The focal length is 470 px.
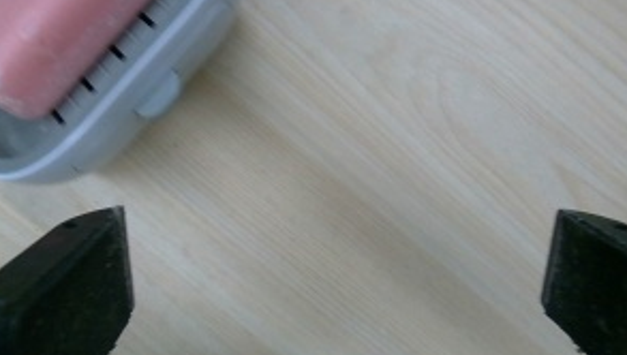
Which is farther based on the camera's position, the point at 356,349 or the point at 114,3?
the point at 356,349

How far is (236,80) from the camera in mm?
215

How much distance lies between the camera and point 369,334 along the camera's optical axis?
0.215m

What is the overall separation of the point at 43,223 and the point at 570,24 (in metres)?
0.261

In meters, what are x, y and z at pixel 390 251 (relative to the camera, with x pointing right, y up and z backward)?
(0.035, -0.034, -0.216)

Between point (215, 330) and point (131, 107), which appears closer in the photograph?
point (131, 107)

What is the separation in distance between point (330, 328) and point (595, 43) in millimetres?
180

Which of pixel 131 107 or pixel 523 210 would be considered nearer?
pixel 131 107

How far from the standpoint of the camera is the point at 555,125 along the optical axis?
21.9cm

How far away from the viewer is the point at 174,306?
0.212 m

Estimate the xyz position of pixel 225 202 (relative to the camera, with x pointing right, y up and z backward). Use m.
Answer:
(-0.041, -0.011, -0.214)

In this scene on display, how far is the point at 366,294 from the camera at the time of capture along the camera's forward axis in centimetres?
21.5

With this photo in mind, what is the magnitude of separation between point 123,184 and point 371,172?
4.53 inches

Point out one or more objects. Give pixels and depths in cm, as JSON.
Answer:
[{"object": "grey soap dish", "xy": [123, 116], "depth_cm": 17.1}]

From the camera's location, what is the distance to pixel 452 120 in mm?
218

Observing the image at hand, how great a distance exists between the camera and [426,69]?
0.715 ft

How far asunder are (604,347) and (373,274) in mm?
138

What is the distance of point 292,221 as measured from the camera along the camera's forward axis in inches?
8.45
